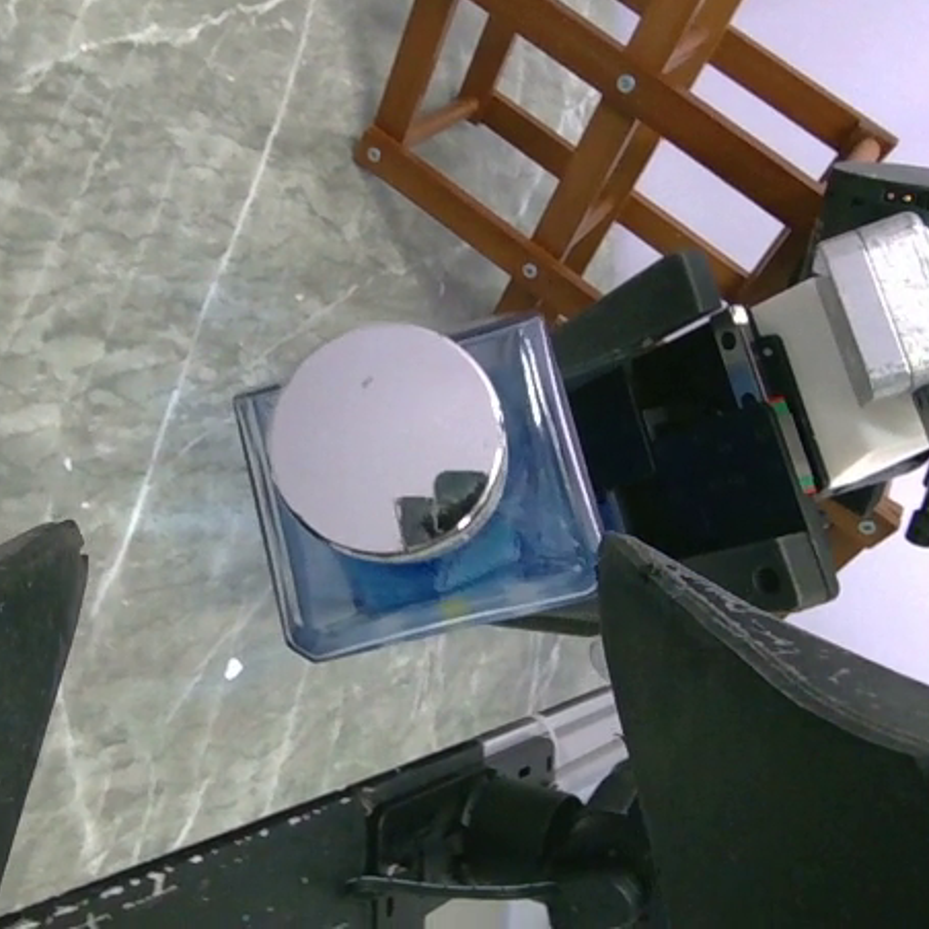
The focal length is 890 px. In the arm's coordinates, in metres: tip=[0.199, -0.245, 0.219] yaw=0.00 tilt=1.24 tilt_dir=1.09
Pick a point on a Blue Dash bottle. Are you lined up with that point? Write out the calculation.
Blue Dash bottle: at (410, 444)
Going straight down, the gripper lands at: (299, 544)
Gap right in the image ≈ -0.007 m, ignoring height (the point only appears right of the landing spot because of the viewpoint)
Gap up in the image ≈ 0.016 m
Image right, in the arm's axes = (cos(yaw), sin(yaw)) = (cos(0.00), sin(0.00)) = (1.000, 0.000)
Image up, in the arm's axes = (-sin(yaw), cos(yaw)) = (0.000, 1.000)
Move = gap right · image right + gap up · image up = -0.007 · (1.000, 0.000) + 0.016 · (0.000, 1.000) = (-0.007, 0.016) m
New position = tip + move = (0.199, -0.245) + (-0.007, 0.016) = (0.192, -0.229) m
Length of the move = √((-0.007)² + 0.016²) = 0.017 m
Lined up (within 0.02 m)? 0.017 < 0.02, so yes
